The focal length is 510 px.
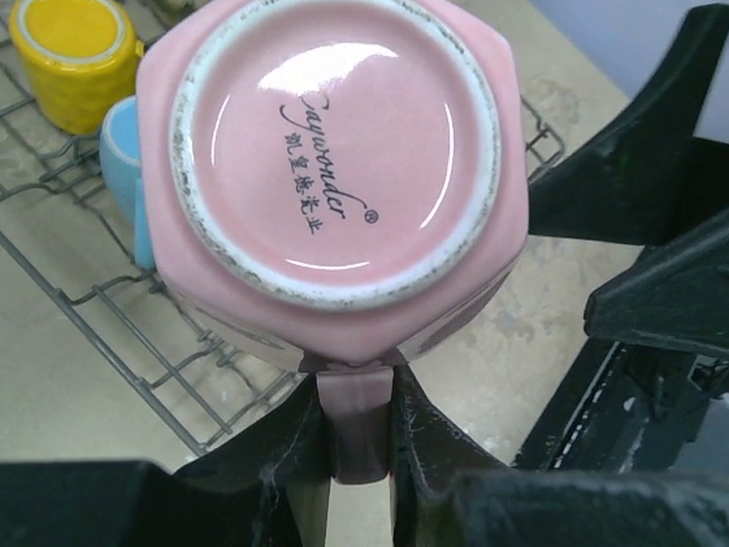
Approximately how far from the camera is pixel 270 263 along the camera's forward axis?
0.08 m

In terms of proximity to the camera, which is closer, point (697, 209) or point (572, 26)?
point (697, 209)

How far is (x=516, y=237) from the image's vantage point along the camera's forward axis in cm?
9.0

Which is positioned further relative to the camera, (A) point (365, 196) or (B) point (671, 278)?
(B) point (671, 278)

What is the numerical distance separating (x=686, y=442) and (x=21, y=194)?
694 millimetres

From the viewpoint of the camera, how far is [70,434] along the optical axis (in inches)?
15.18

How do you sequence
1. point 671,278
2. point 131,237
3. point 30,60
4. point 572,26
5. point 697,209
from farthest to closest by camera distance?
point 572,26 → point 131,237 → point 30,60 → point 697,209 → point 671,278

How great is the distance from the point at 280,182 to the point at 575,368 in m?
0.52

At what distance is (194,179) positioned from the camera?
0.08 meters

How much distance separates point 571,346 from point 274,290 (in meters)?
0.52

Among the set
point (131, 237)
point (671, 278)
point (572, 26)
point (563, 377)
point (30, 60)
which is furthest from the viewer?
point (572, 26)

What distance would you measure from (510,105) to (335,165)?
0.03m

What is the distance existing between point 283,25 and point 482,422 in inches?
17.86

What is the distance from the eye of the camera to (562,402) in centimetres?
51.2

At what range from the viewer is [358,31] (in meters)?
0.09

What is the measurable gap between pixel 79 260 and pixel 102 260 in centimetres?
1.6

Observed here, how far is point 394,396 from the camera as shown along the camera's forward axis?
10.9 centimetres

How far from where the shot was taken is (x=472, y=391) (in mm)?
486

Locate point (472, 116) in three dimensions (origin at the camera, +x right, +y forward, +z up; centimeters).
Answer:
(1.9, 8.6, 2.7)

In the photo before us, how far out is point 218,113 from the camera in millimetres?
86

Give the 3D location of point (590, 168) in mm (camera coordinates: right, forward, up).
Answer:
(97, 213, 45)

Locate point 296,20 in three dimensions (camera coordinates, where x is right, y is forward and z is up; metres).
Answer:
(-0.011, 0.085, 0.042)

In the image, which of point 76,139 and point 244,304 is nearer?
point 244,304
